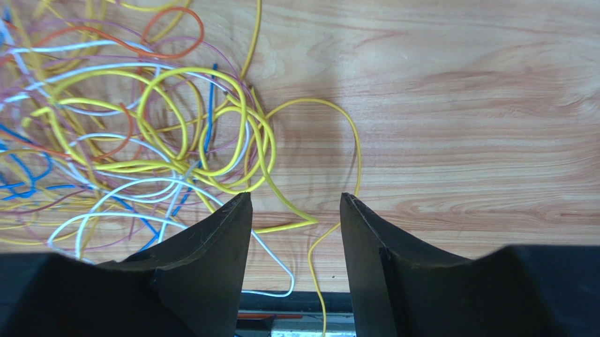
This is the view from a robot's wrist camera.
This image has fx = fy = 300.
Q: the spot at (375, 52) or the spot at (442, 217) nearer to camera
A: The spot at (375, 52)
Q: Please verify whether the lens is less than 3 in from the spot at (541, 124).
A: No
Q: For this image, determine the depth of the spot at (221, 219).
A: 4 in
